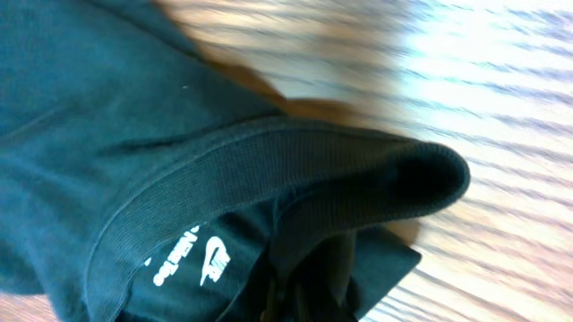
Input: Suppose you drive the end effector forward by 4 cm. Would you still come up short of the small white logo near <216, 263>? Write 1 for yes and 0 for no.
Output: 0
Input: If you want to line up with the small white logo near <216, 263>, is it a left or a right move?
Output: Left.
